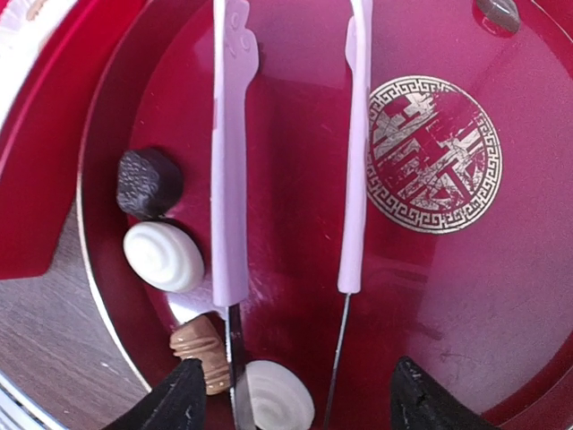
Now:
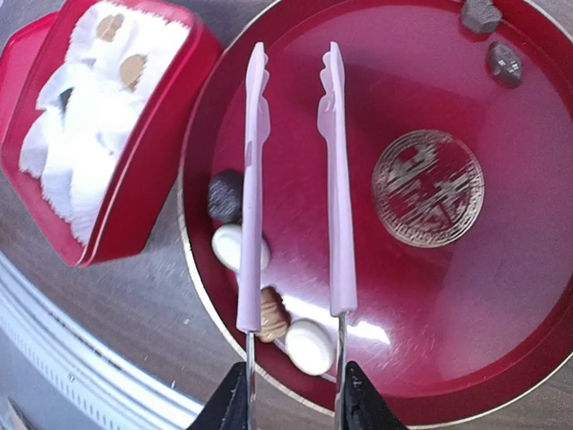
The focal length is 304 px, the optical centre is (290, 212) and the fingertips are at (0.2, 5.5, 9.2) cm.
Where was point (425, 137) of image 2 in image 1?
[417, 84]
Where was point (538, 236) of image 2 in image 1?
out of view
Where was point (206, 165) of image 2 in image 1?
[120, 141]
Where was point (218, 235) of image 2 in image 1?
[133, 234]
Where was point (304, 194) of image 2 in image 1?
[252, 171]
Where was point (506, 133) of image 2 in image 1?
[514, 82]
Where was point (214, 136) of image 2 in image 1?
[134, 105]
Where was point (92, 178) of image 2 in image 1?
out of view
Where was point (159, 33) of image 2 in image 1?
out of view
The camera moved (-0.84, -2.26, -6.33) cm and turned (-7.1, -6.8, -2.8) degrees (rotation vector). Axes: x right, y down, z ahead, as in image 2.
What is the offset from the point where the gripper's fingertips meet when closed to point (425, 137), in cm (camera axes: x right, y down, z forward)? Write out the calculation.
In image 1: (417, 84)
Lens distortion: large, but it mostly cancels out here
Without the rotation = (417, 84) rotated by (7.1, 6.8, 2.8) degrees = (480, 35)
Shift in y = 35 - 137 = -102 px
Pixels from centre = 35 - 212 = -177 px
Depth = (focal length * move down - pixels from centre * move ahead) / shift = (304 * (-2.26) - (-177) * (-6.33)) / (-102) = (-687.04 - 1120.41) / (-102) = -1807.45 / (-102) = 17.7 cm
Right of the camera: about 8.6 cm
Down from the camera: about -4.8 cm
From the fingertips = (right, down, depth) - fingertips = (8.6, -4.8, 17.7) - (0.2, 5.5, 9.2) = (8.4, -10.3, 8.5) cm
Between the fingers? no
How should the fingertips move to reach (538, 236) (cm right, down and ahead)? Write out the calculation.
In image 1: out of view, so can't triangulate
Estimated depth: about 15.0 cm
Right of the camera: about 16.0 cm
Down from the camera: about 1.6 cm
From the fingertips = (right, down, depth) - fingertips = (16.0, 1.6, 15.0) - (0.2, 5.5, 9.2) = (15.8, -3.9, 5.8) cm
Between the fingers? no
